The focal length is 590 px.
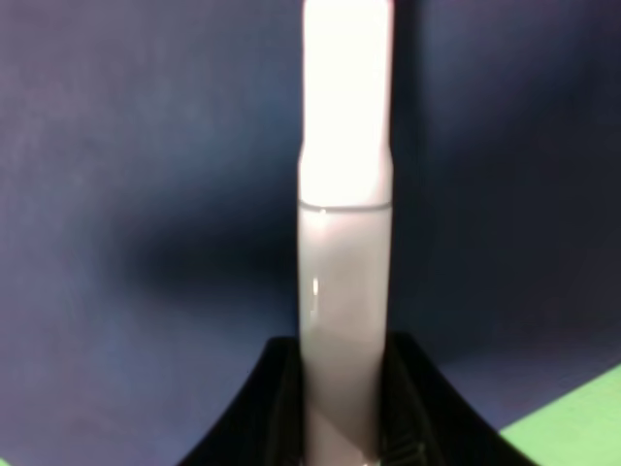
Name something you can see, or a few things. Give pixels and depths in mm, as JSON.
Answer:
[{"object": "pen", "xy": [344, 193], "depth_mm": 98}, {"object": "notebook cover", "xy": [146, 193], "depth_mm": 123}]

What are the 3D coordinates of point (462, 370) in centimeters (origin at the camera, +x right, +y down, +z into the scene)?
(3.5, 3.2, 14.3)

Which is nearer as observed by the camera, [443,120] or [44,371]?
[443,120]

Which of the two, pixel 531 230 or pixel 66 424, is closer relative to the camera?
pixel 531 230

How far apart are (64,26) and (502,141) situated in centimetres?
8.6

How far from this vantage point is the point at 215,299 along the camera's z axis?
0.134 metres

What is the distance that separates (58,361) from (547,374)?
0.117 metres

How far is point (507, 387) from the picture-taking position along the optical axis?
0.478ft

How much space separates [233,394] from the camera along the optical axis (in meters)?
0.146

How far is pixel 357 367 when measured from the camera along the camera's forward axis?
0.104 metres

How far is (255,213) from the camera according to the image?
0.125 meters

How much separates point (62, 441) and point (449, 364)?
10.0 cm

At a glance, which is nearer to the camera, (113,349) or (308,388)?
(308,388)

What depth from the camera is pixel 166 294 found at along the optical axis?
0.134 meters

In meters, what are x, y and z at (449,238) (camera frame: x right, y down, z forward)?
(0.029, 0.000, 0.128)

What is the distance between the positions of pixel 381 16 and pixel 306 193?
31 mm

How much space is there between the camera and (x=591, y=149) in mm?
120

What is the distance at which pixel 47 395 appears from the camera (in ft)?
0.478
